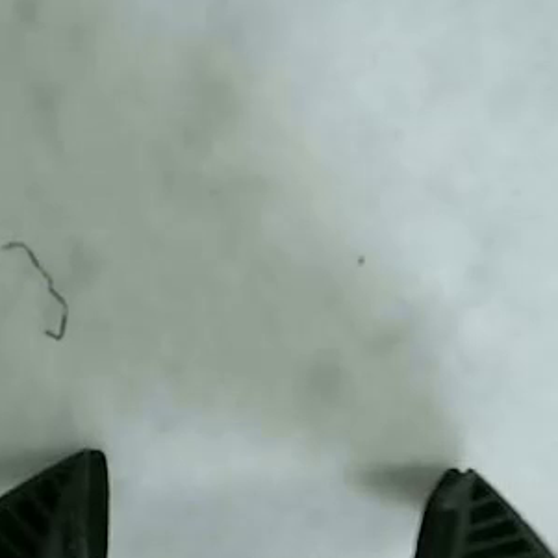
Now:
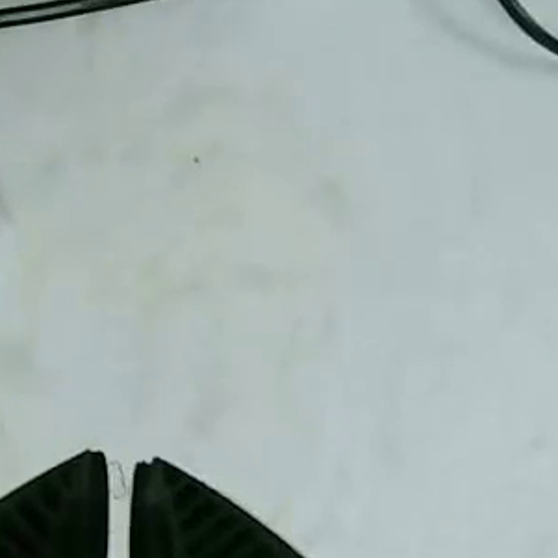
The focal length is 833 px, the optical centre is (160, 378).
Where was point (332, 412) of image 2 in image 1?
out of view
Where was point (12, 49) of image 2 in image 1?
out of view
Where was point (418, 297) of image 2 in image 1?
out of view
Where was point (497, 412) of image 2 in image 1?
out of view
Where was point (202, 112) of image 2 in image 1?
out of view
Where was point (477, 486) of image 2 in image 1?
out of view
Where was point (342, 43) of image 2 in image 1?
out of view
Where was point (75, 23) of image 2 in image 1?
out of view
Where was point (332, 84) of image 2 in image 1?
out of view
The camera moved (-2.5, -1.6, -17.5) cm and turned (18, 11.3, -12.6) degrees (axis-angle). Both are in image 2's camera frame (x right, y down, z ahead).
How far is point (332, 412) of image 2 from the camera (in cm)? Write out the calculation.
In image 1: out of view, so can't triangulate
Depth ≈ 29.3 cm
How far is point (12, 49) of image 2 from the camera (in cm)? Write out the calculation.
In image 1: out of view, so can't triangulate
Depth ≈ 26.2 cm
